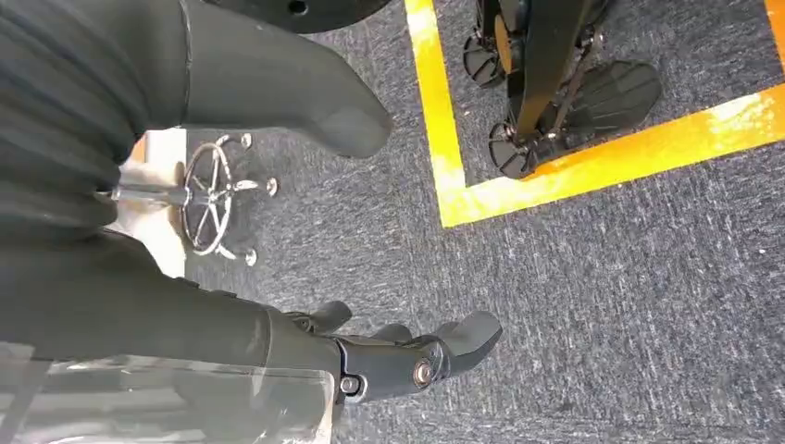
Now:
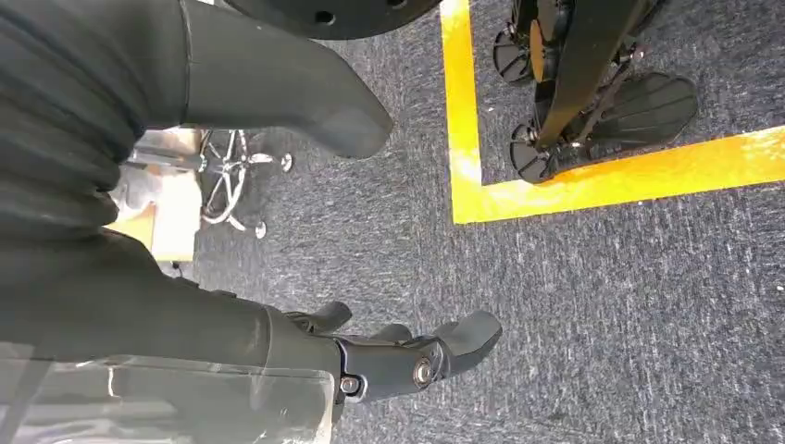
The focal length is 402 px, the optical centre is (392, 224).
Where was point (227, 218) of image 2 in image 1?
[216, 249]
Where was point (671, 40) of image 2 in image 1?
[629, 30]
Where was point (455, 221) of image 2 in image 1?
[444, 225]
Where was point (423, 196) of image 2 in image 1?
[410, 204]
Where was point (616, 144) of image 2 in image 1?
[589, 132]
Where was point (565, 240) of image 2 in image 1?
[552, 231]
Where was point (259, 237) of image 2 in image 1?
[250, 264]
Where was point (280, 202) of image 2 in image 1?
[269, 227]
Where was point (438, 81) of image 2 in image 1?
[413, 92]
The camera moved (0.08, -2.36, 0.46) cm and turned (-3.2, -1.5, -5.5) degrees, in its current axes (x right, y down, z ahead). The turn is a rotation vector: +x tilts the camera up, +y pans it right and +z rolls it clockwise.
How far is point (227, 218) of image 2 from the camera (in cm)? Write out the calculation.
In image 1: (216, 249)
Lens distortion: small
With the camera's turn undone = (216, 249) rotated by (3.2, 1.5, 5.5) degrees = (228, 210)
Disparity in y = 210 - 218 = -8 px, too small to triangulate
Depth: about 112.7 cm
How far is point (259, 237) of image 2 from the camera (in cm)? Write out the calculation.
In image 1: (250, 264)
Lens distortion: small
With the camera's turn undone = (250, 264) rotated by (3.2, 1.5, 5.5) degrees = (260, 228)
Disparity in y = 228 - 237 = -9 px, too small to triangulate
Depth: about 108.4 cm
